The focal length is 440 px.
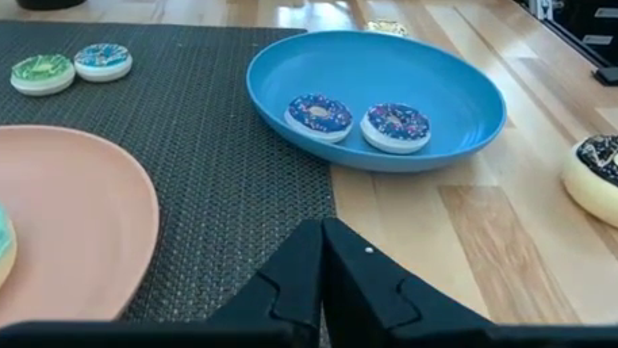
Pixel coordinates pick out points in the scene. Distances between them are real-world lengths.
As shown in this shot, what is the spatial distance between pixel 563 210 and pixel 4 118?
1.260ft

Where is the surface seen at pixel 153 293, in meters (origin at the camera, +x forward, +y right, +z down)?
(0.207, -0.075, 0.057)

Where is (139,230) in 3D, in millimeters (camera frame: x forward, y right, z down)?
(217, -86, 29)

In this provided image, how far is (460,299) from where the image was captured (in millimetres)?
223

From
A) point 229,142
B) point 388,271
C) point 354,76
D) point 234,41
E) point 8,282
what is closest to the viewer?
point 388,271

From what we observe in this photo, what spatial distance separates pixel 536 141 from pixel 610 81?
0.146 metres

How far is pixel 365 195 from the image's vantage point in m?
0.276

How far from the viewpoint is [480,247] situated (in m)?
0.252

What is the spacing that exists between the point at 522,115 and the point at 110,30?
1.295 feet

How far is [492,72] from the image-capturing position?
425mm

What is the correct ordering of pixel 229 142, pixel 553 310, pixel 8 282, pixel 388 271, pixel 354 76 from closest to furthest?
pixel 388 271 < pixel 8 282 < pixel 553 310 < pixel 229 142 < pixel 354 76

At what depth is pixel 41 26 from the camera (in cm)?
42.6

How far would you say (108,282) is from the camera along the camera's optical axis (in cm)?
19.8

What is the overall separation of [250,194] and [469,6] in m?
0.448

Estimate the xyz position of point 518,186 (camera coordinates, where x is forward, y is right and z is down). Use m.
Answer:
(0.295, 0.137, 0.008)

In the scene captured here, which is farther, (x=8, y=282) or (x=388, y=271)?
(x=8, y=282)

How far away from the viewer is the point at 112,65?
350mm

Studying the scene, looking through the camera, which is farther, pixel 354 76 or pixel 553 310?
pixel 354 76

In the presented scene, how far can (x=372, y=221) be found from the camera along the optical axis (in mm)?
258

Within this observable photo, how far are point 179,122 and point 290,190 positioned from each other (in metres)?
0.106

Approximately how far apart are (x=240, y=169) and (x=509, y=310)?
170mm

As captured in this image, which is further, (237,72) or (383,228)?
(237,72)

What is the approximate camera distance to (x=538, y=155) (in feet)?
1.066
